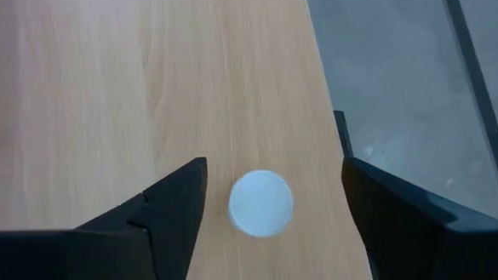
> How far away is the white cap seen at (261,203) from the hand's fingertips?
Around 1.7 centimeters.
